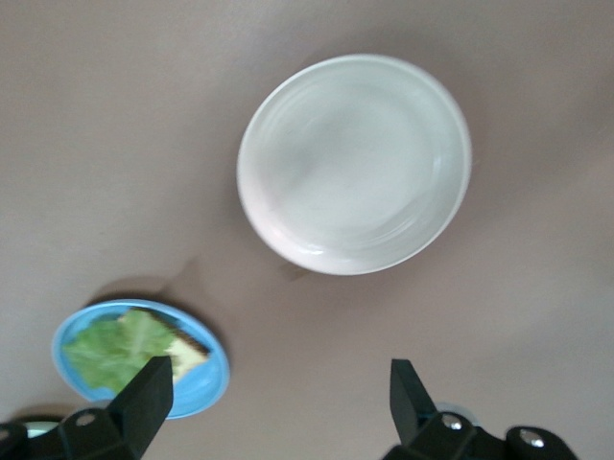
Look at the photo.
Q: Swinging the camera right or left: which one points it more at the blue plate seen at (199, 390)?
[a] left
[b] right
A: [a] left
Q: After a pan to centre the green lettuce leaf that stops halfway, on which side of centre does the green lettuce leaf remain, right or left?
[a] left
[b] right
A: [a] left
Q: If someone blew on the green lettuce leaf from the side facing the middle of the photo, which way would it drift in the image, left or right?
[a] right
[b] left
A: [b] left
